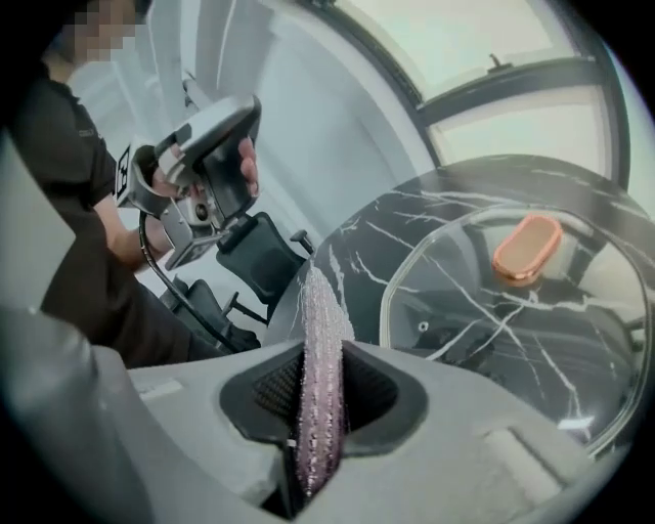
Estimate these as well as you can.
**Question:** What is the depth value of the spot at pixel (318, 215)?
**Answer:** 1112 millimeters.

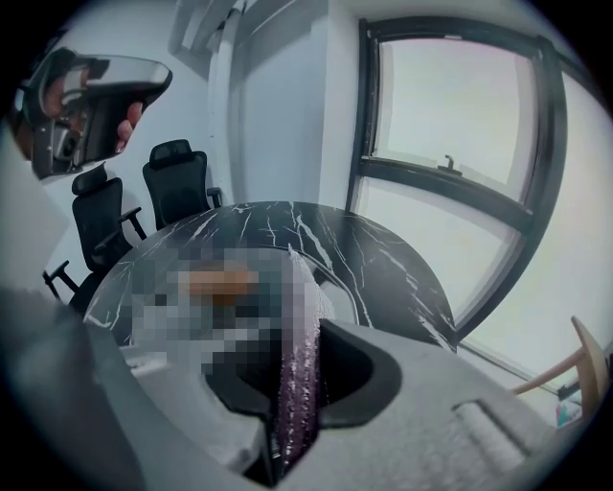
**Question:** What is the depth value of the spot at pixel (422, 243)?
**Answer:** 662 millimeters.

